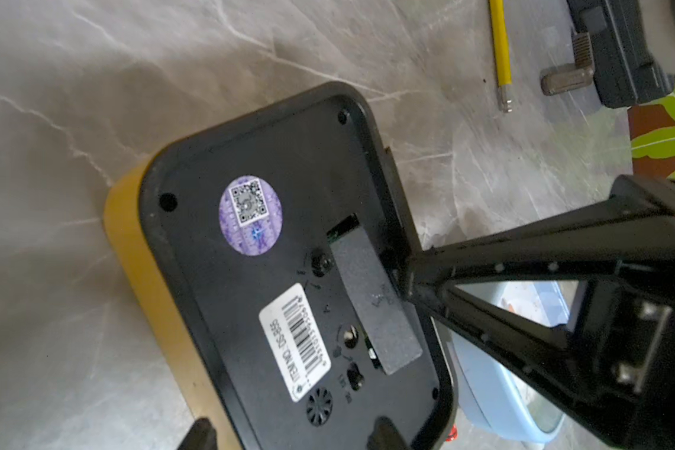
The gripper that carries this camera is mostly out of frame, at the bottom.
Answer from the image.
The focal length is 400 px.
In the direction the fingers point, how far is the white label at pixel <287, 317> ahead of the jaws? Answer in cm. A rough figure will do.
Looks like 4cm.
